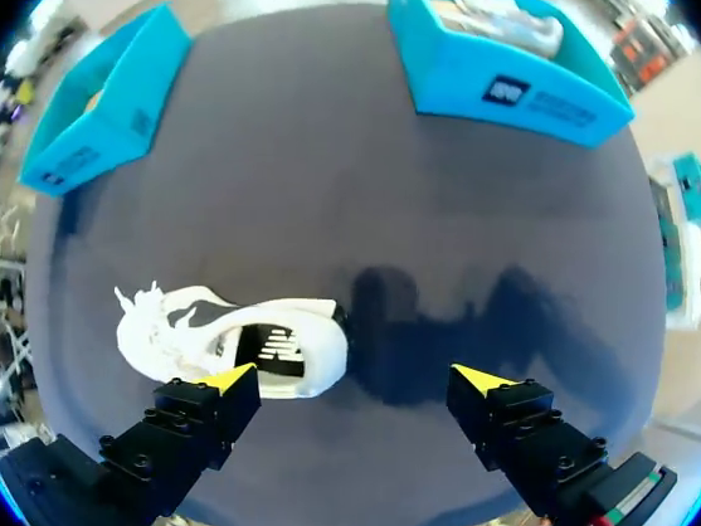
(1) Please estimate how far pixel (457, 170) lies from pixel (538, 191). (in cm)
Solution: approximately 13.1 cm
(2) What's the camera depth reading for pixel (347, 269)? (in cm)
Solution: approximately 28.3 cm
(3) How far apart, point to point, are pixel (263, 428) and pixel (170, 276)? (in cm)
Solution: approximately 22.2 cm
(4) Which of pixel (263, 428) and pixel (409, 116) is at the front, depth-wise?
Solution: pixel (263, 428)
